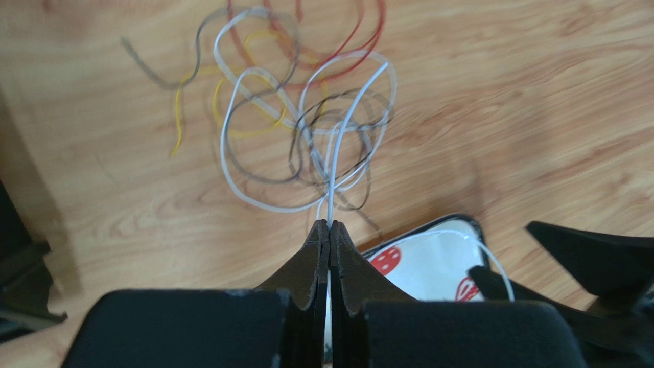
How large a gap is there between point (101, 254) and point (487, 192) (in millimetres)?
400

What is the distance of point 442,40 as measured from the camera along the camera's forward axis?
0.346 meters

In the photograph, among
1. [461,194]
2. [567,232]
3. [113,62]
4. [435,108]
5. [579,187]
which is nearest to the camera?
[113,62]

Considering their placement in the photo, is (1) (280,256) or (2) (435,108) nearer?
(1) (280,256)

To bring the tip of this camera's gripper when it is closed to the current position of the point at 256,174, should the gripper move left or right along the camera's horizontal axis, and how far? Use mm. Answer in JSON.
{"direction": "left", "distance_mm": 69}

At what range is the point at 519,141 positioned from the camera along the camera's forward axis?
39.7 centimetres

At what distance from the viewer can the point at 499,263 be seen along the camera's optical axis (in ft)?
1.353

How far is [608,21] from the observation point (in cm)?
41.3

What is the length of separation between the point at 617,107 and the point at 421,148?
0.306 metres

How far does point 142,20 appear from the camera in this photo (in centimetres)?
26.3

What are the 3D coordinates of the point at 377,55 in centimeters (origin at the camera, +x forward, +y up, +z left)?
(32.7, 13.0, -4.6)

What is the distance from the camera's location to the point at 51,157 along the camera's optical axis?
0.257 meters

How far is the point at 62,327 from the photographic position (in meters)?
0.276

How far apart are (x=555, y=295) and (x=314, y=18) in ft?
1.542

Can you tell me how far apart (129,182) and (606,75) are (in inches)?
22.23

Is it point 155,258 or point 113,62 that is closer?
point 113,62

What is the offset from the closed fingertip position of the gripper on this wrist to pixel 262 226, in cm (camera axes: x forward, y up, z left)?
(16.7, -1.8, 6.5)

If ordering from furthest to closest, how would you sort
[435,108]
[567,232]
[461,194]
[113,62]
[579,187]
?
[579,187], [461,194], [435,108], [567,232], [113,62]

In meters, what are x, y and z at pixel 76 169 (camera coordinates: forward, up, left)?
(0.264, 0.014, 0.205)

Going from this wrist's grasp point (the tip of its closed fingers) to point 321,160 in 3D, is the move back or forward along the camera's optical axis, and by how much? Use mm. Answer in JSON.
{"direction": "forward", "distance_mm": 175}

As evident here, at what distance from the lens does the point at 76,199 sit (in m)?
0.266

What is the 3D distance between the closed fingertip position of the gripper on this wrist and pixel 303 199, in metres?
0.178

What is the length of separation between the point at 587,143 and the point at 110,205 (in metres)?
0.549

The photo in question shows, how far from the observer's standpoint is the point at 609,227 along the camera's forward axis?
46.8 cm

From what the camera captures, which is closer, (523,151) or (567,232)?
(567,232)

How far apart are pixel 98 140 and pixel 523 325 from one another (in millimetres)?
317

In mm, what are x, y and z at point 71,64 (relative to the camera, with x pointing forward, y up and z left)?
(253, 95, 200)
